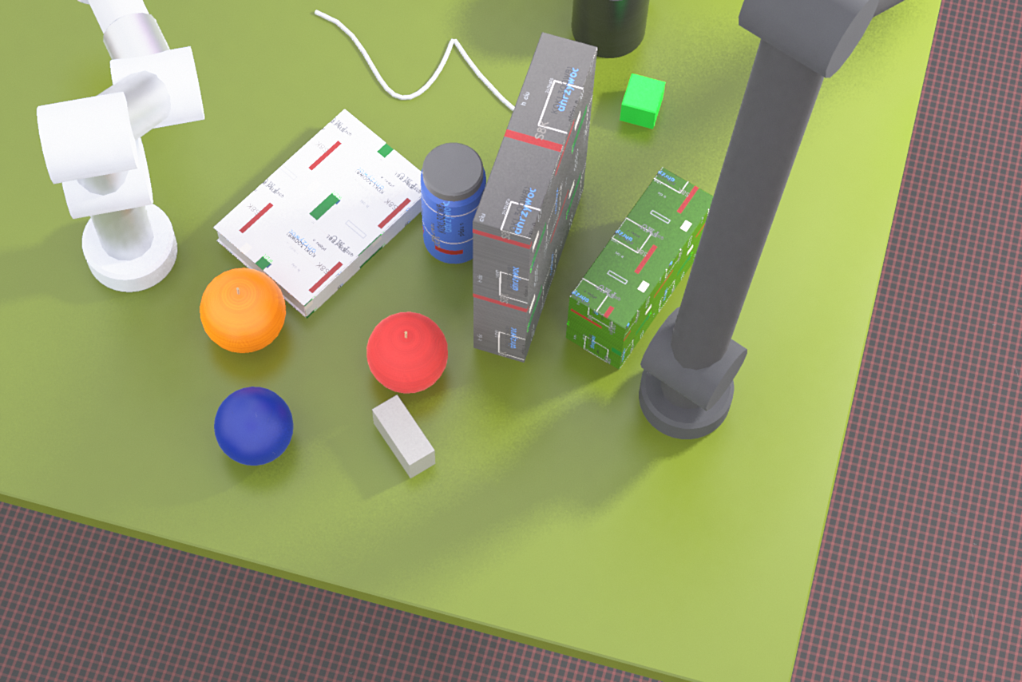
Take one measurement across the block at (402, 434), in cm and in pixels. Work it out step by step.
Real size: about 7.5 cm
Endpoints: (381, 403), (425, 469)
Apparent size = sqrt((425 - 381)^2 + (469 - 403)^2) = 79 px
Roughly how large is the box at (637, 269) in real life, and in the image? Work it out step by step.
Real size: about 19.1 cm
Endpoints: (583, 348), (696, 186)
Apparent size = sqrt((696 - 583)^2 + (348 - 186)^2) = 198 px
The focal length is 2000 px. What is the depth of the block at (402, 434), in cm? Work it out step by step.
Depth = focal length * real size / apparent size = 2000 * 7.5 / 79 = 189.9 cm
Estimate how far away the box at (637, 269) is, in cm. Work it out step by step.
Depth = focal length * real size / apparent size = 2000 * 19.1 / 198 = 192.9 cm
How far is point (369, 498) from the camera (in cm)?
190.3
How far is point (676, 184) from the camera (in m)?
1.94
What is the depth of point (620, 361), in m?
1.95
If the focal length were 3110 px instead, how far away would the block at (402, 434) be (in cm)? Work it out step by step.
Depth = focal length * real size / apparent size = 3110 * 7.5 / 79 = 295.3 cm
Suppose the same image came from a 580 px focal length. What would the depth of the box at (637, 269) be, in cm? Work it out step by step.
Depth = focal length * real size / apparent size = 580 * 19.1 / 198 = 55.9 cm
